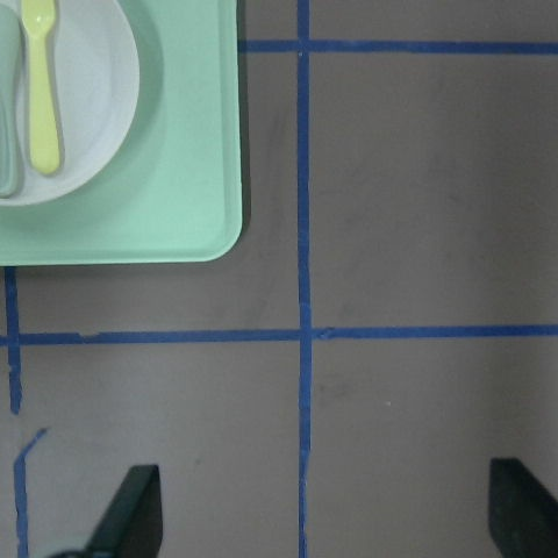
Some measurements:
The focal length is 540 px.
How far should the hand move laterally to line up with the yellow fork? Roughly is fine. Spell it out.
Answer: left twenty-one centimetres
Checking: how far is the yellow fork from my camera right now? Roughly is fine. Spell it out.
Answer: forty-three centimetres
